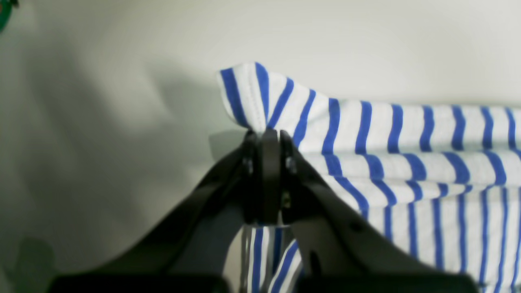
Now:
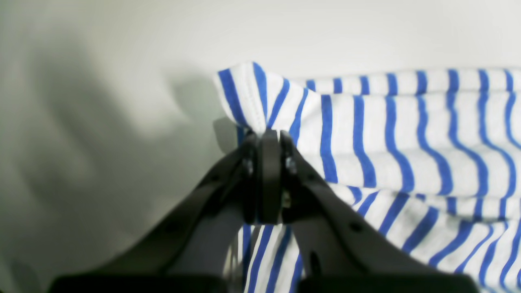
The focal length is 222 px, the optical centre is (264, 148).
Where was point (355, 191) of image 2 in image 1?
hidden
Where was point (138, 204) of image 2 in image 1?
hidden
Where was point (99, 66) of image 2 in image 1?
[125, 123]
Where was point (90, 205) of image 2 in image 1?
[103, 252]
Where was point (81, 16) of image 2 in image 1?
[112, 78]
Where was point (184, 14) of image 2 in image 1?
[208, 87]
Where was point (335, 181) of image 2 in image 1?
hidden
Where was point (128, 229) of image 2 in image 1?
hidden
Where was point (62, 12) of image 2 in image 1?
[94, 72]
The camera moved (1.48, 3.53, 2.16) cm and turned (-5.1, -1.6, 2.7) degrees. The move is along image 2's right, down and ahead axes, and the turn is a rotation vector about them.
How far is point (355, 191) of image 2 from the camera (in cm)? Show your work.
In image 1: hidden, so can't triangulate
Depth: about 14.3 cm
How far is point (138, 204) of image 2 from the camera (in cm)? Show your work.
In image 1: hidden, so can't triangulate
Depth: about 18.7 cm
